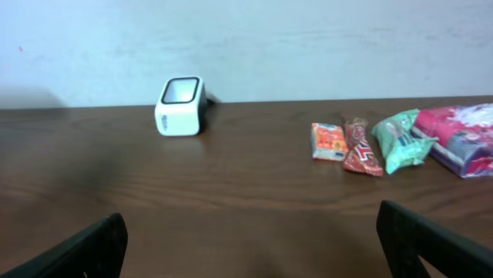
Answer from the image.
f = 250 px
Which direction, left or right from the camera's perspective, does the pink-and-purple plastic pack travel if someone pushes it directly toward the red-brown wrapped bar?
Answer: left
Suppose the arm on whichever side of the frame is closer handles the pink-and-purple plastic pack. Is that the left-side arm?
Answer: no
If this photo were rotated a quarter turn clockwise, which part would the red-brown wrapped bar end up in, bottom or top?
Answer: bottom
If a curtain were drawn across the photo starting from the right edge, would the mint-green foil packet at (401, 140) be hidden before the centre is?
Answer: yes
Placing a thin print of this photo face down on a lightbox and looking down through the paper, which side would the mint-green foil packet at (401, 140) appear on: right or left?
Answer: left
